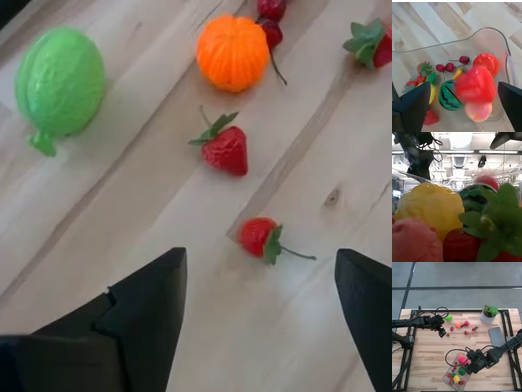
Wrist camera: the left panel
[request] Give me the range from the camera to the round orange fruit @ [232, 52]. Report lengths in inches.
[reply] 9.3 inches.
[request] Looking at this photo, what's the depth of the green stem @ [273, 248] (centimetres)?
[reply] Roughly 23.7 centimetres.
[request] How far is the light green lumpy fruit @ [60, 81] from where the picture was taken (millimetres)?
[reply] The camera is 219 millimetres from the light green lumpy fruit @ [60, 81].
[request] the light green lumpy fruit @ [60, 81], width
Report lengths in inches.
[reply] I'd put it at 2.6 inches.
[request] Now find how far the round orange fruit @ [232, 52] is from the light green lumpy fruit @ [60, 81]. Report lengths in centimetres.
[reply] 11.1 centimetres
